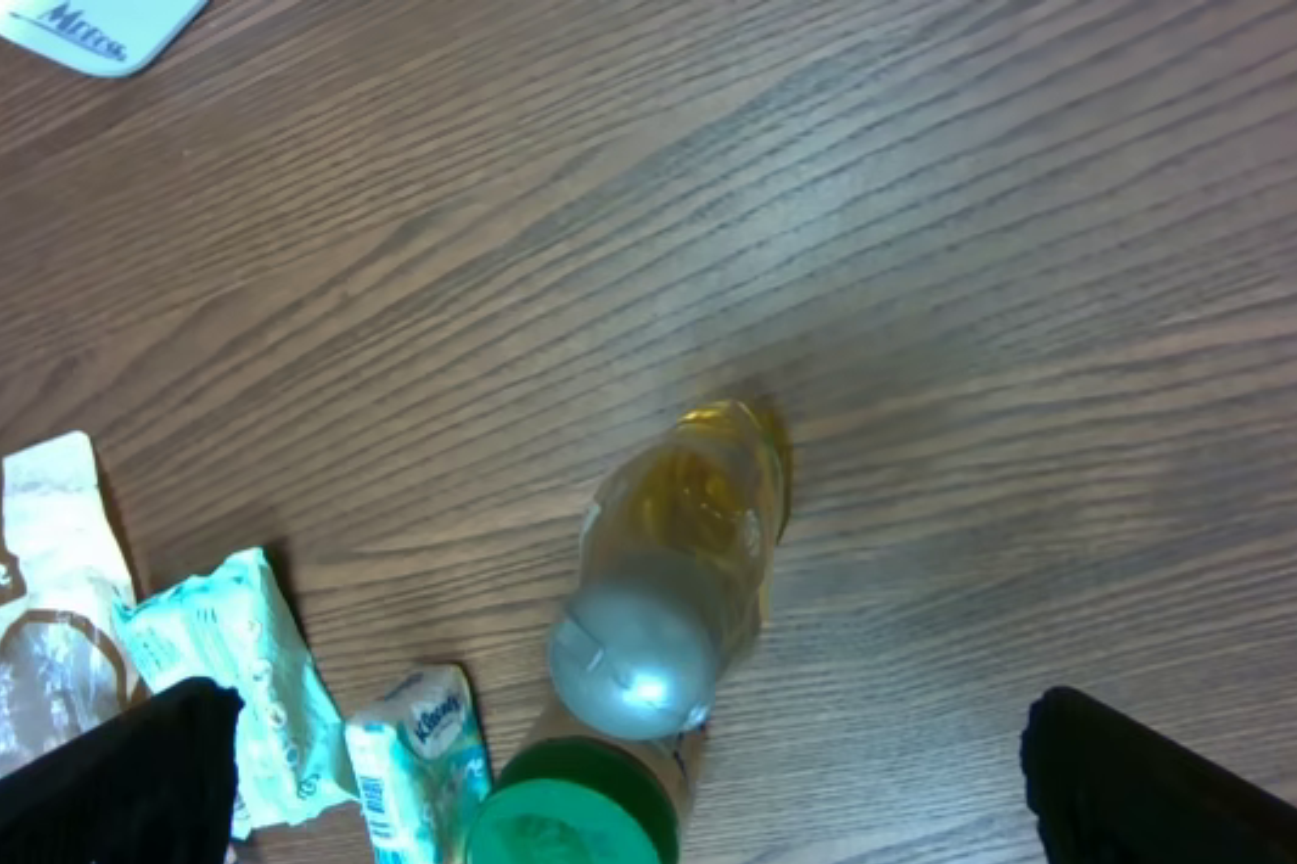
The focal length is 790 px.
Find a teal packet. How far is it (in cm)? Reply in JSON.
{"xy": [210, 631], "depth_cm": 32.2}
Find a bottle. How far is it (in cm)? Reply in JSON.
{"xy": [585, 814], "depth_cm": 23.6}
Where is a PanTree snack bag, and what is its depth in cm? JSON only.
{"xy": [6, 582], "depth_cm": 35.0}
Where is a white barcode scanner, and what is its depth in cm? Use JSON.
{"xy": [103, 37], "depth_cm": 30.0}
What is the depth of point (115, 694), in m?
0.350
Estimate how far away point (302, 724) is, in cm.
33.6
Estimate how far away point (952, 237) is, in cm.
26.8
